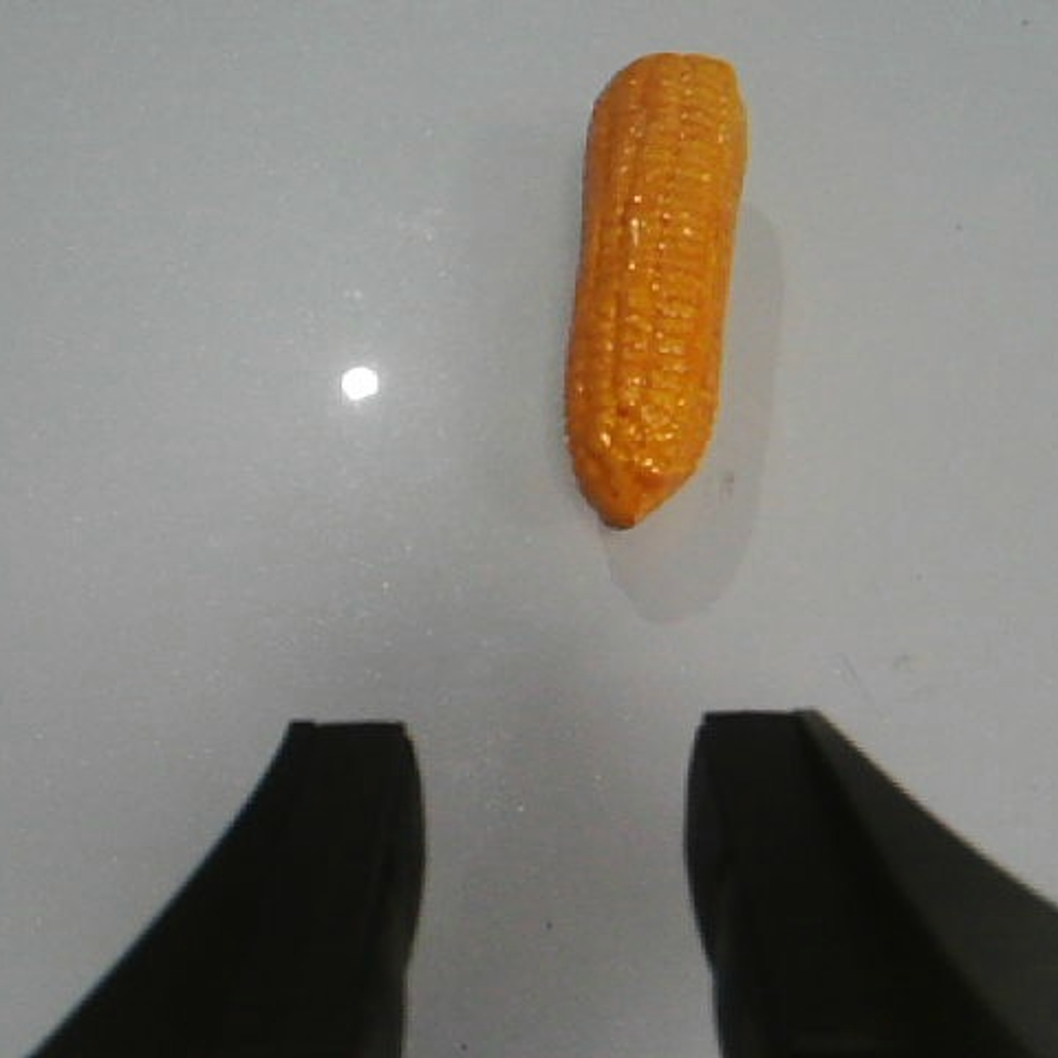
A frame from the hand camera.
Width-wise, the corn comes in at 3.8 cm.
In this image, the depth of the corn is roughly 27.9 cm.
